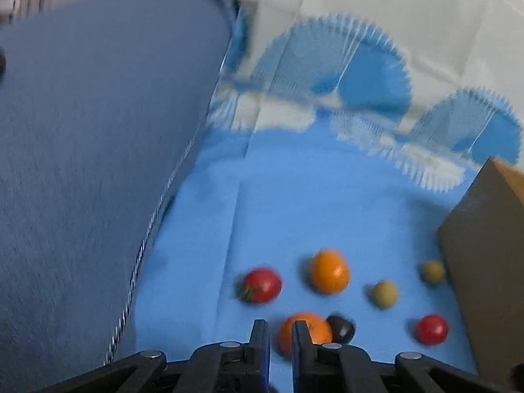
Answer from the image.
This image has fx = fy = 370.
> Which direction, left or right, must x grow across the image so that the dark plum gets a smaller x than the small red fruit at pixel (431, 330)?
right
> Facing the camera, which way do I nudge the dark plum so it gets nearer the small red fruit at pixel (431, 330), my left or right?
left
